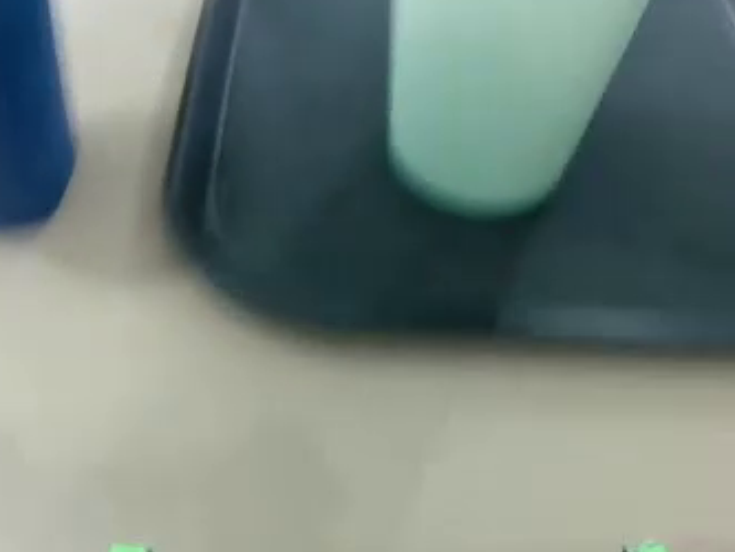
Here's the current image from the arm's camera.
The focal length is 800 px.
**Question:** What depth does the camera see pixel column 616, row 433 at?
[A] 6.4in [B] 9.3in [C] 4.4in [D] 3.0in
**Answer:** B

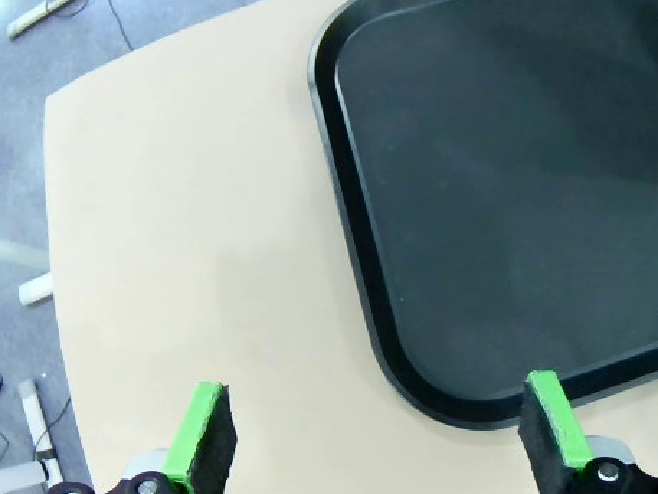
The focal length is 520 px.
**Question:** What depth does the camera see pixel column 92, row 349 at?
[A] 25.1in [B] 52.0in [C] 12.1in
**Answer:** C

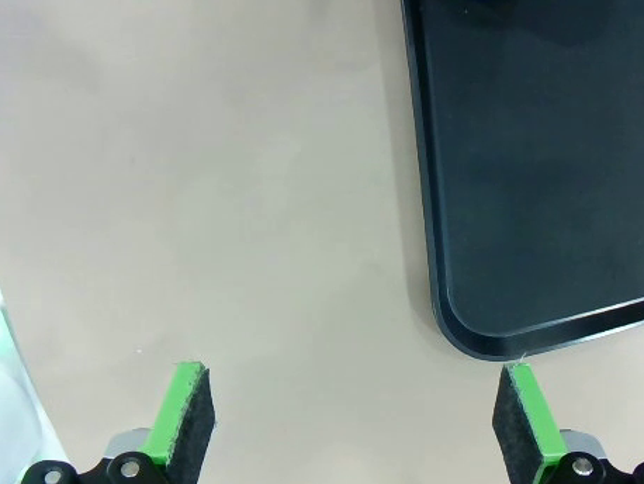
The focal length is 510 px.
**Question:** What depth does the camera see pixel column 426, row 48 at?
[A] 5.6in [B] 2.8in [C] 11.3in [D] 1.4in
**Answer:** C

